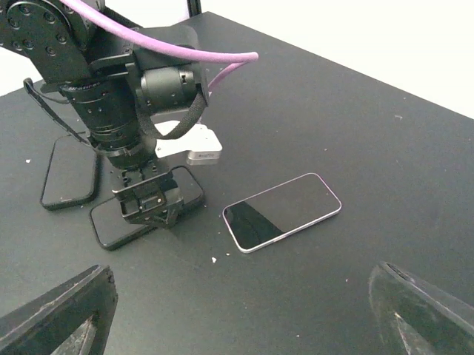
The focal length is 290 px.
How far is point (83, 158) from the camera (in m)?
0.457
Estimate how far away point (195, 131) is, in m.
0.343
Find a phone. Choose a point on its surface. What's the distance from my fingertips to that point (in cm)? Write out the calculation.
Where the fingertips would meet: pixel (242, 279), depth ≈ 9.6 cm
Phone: pixel (272, 214), depth ≈ 37.8 cm
Forward = object depth - fingertip depth = 37.8 - 9.6 = 28.2 cm
Right of the fingertips ≈ 4.7 cm
Down from the fingertips ≈ 1.4 cm
Distance = √(forward² + right² + down²) = √(28.2² + 4.7² + 1.4²) = 28.6 cm
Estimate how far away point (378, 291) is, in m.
0.089
